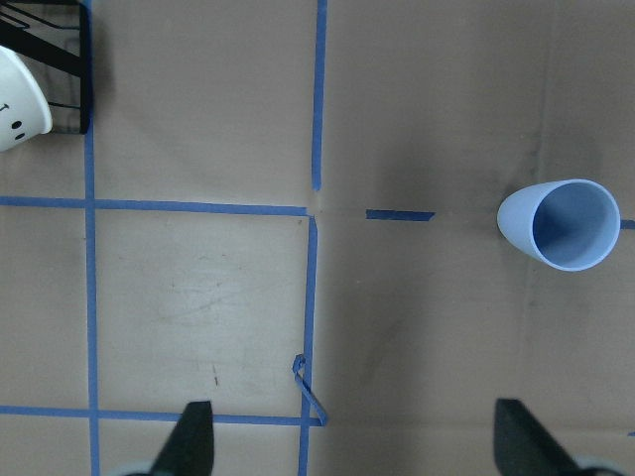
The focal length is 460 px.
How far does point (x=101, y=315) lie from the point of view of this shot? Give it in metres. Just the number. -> 0.504
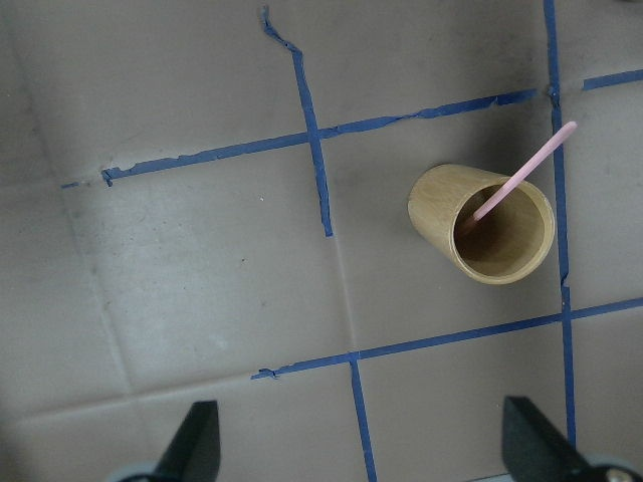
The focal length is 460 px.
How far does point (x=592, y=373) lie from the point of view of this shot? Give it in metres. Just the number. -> 0.522
